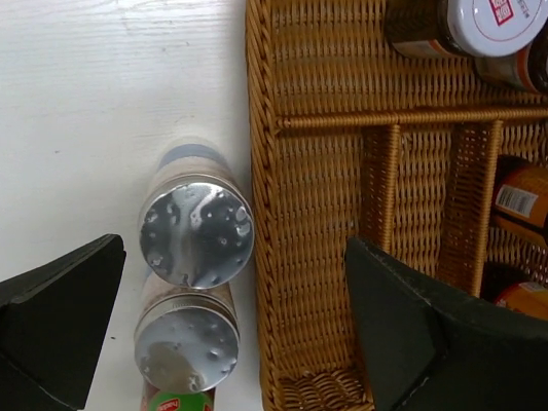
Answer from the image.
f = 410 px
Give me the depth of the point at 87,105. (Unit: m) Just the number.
0.302
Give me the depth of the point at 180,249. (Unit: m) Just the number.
0.196
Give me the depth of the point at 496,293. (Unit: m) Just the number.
0.380
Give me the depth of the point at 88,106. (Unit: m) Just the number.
0.303
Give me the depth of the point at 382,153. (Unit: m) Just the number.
0.319
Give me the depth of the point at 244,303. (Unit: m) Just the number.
0.382
